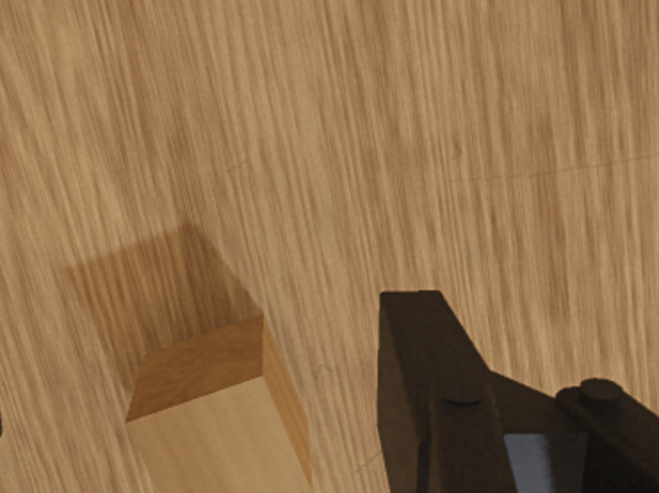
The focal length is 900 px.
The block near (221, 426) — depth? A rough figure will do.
Roughly 8 inches from the viewpoint.
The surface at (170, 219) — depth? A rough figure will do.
Roughly 9 inches from the viewpoint.
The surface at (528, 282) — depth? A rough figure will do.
Roughly 9 inches from the viewpoint.
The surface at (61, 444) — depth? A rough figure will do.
Roughly 10 inches from the viewpoint.
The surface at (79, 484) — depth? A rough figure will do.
Roughly 10 inches from the viewpoint.
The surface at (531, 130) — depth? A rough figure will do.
Roughly 9 inches from the viewpoint.
